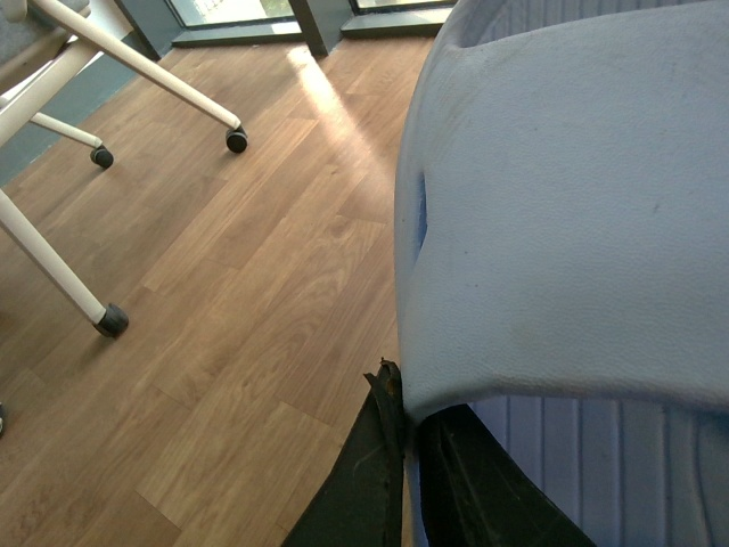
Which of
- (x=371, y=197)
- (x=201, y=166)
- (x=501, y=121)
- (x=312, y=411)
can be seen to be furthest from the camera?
(x=201, y=166)

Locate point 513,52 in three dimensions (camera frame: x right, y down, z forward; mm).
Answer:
(31, -47, 93)

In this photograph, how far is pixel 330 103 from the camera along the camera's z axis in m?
1.172

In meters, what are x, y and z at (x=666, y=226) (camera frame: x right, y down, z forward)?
(0.041, -0.007, 0.062)

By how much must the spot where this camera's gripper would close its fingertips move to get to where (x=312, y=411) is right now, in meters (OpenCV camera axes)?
(-0.079, 0.158, 0.518)

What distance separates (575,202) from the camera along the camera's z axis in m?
0.068

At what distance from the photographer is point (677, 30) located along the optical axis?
0.249 feet

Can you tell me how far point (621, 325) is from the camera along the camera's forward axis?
0.198 feet

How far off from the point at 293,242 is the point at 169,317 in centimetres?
26.6

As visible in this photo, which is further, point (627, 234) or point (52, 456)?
point (52, 456)

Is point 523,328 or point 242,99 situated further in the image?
point 242,99

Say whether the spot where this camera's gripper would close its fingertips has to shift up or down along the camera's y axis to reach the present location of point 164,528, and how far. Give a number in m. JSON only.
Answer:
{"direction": "down", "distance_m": 0.303}

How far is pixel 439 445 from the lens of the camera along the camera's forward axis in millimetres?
71

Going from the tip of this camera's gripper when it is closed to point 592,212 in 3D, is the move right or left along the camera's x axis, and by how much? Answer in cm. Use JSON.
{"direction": "right", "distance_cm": 2.4}

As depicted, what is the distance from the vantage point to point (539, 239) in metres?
0.068

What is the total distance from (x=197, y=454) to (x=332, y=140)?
28.13 inches

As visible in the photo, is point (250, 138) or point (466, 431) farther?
point (250, 138)

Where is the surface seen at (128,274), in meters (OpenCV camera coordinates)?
(-0.501, -0.013, 0.961)

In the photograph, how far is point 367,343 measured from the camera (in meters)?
0.659

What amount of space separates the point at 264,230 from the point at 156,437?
416 mm

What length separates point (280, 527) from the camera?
0.542 m

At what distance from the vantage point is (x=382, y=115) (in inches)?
41.16

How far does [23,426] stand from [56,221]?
672 mm

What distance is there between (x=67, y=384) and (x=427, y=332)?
3.070 feet

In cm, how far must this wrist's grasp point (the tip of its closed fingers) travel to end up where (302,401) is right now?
56.0

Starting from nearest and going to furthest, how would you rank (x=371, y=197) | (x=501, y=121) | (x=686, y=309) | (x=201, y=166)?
(x=686, y=309) → (x=501, y=121) → (x=371, y=197) → (x=201, y=166)

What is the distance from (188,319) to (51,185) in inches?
39.25
